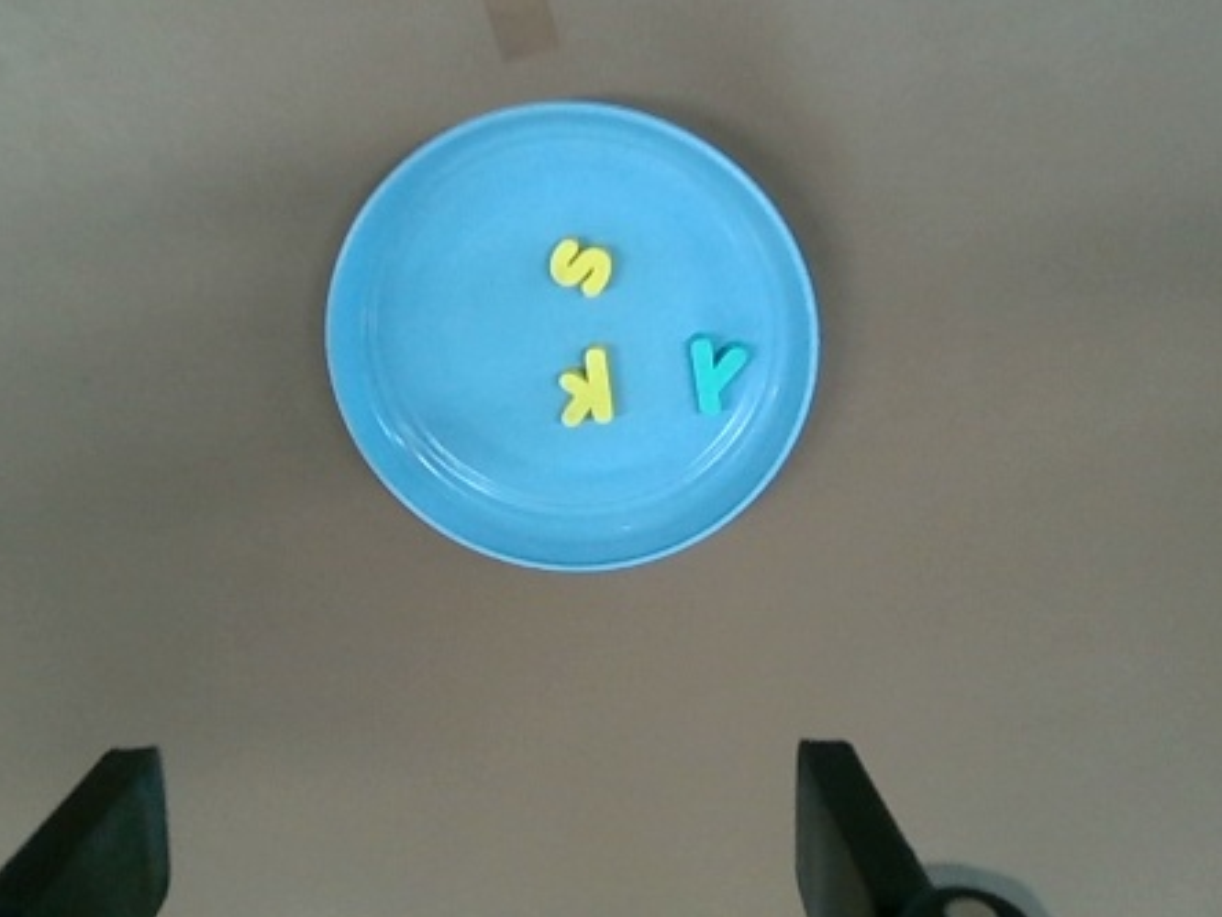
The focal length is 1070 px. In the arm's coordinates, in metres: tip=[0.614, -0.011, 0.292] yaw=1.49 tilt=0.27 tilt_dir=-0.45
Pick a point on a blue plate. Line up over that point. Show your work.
Blue plate: pixel (573, 326)
Spot straight below the gripper: (595, 278)
Gap right in the image ≈ -0.009 m
Gap up in the image ≈ -0.022 m
Image right, in the arm's axes = (cos(yaw), sin(yaw)) = (cos(1.49), sin(1.49)) = (0.081, 0.997)
Image up, in the arm's axes = (-sin(yaw), cos(yaw)) = (-0.997, 0.081)
Move = gap right × image right + gap up × image up = -0.009 × (0.081, 0.997) + (-0.022) × (-0.997, 0.081) = (0.021, -0.011) m
Goal = tip + move = (0.614, -0.011) + (0.021, -0.011) = (0.635, -0.022) m
Distance to move = √(0.021² + (-0.011)²) = 0.024 m
Already lined up (within 0.02 m)? 0.024 ≥ 0.02, so no
